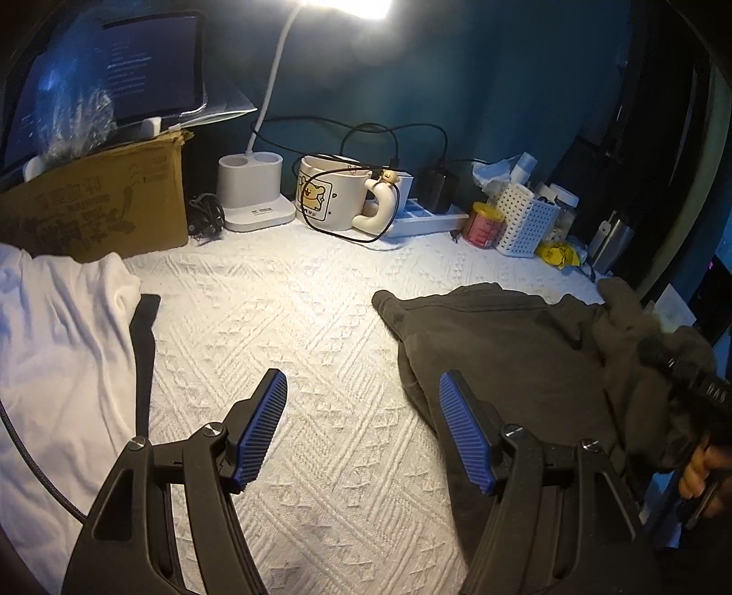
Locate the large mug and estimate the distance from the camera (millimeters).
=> (339,192), 328 mm
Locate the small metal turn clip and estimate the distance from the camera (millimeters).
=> No small metal turn clip visible
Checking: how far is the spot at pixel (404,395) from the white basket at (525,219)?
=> 360 mm
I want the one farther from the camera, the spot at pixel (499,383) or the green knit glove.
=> Not in view
